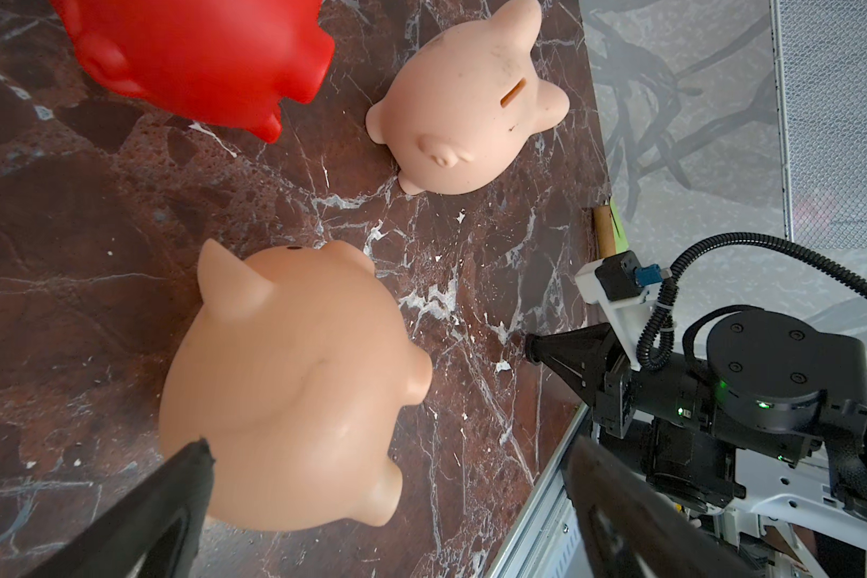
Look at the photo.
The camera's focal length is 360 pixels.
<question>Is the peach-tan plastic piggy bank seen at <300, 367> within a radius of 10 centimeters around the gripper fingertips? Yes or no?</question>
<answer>Yes</answer>
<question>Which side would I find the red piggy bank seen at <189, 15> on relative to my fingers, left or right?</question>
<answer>left</answer>
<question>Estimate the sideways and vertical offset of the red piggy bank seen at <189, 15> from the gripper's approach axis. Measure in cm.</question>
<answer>left by 6.7, up by 10.1</answer>
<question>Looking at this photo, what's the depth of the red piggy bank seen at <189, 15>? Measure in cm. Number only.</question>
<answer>12.0</answer>
